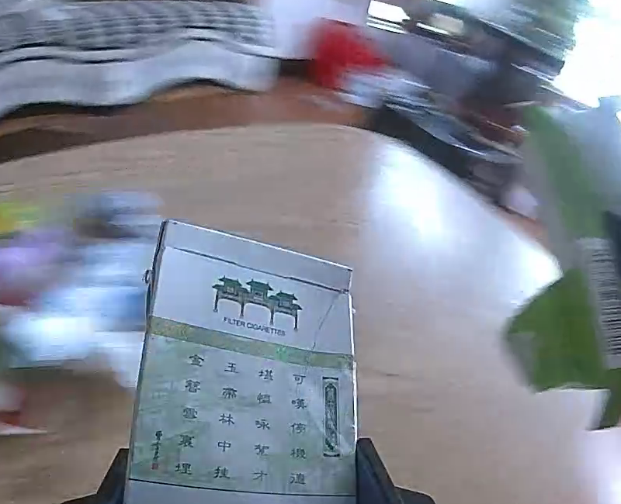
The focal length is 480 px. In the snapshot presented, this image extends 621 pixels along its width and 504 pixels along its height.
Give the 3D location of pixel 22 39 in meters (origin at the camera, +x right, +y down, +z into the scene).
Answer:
(-0.567, -0.476, 0.797)

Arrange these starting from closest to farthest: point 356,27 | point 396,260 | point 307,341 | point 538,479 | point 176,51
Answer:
point 307,341 < point 538,479 < point 396,260 < point 176,51 < point 356,27

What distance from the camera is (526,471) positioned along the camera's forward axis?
0.991 feet

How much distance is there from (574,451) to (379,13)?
8.924 feet

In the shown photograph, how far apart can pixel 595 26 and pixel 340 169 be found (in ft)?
8.581

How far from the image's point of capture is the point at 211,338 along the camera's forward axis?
0.112 meters

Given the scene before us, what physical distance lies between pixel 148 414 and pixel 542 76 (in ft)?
6.000

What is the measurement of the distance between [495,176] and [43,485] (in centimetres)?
150.6

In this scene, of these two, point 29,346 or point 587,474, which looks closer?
point 29,346

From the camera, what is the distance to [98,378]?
0.276 m

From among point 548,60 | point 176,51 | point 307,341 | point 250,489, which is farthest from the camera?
point 548,60

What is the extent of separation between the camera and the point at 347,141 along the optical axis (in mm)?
672

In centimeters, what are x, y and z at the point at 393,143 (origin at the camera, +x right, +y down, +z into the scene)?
(12.8, -16.7, 71.4)

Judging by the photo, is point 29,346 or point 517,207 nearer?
point 29,346

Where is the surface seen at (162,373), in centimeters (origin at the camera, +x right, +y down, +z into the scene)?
(-3.4, 2.7, 10.3)

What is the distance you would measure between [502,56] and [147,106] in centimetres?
129.7

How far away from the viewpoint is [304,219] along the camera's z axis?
47.8 cm

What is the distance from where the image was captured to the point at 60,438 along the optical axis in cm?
23.6

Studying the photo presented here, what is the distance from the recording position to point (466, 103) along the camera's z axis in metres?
2.348

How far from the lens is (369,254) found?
1.504ft

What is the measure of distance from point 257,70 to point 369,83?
1.378m

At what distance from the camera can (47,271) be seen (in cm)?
27.0

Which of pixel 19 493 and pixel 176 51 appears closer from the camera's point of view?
pixel 19 493
